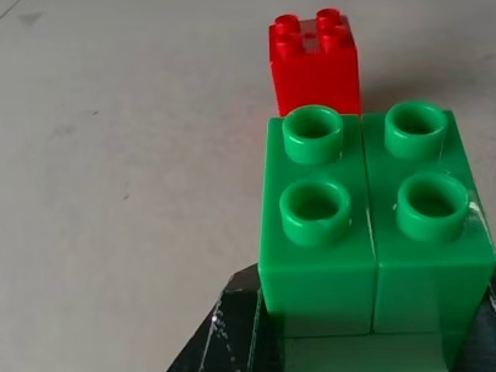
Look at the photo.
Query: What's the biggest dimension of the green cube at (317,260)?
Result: 3.7 cm
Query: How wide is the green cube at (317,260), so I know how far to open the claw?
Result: 1.6 cm
